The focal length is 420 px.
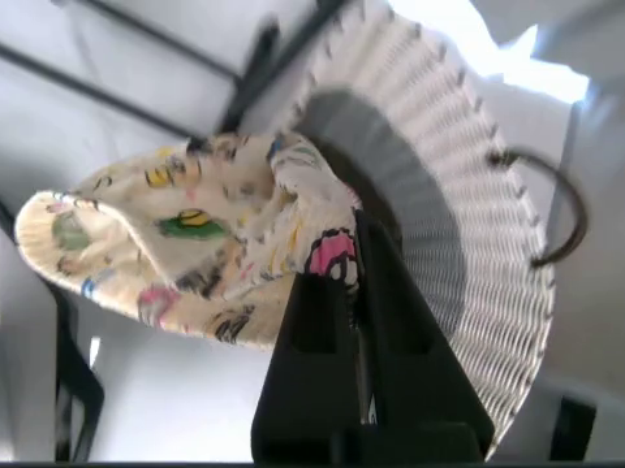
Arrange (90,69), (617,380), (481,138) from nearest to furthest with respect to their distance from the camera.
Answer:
(481,138) → (90,69) → (617,380)

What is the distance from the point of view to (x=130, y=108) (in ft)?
2.414

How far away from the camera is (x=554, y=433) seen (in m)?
1.155

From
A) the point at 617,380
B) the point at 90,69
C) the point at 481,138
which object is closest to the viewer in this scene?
the point at 481,138

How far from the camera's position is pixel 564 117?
119.8 centimetres

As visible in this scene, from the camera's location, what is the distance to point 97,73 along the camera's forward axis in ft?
2.339

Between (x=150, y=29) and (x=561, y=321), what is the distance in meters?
1.133

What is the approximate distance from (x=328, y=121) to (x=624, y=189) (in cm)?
83.6

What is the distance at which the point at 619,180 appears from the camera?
3.449ft

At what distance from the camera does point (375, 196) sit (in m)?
0.761

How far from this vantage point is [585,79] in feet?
3.655

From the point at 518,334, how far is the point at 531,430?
0.808 m

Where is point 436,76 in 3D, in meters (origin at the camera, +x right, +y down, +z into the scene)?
(0.140, -0.178, 0.474)

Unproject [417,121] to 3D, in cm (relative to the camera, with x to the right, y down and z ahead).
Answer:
(13.5, -14.5, 54.4)

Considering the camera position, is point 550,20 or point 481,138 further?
point 550,20

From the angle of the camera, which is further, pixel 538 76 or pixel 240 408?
pixel 538 76

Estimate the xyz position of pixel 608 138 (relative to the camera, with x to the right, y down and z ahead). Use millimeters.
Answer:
(782, -253, 1107)

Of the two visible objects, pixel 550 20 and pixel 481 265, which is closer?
pixel 481 265

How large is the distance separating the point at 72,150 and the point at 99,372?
0.384 m

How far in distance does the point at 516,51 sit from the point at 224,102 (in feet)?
2.397

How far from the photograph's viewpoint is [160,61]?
751mm

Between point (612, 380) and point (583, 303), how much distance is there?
7.26 inches

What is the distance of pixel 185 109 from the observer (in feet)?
2.535
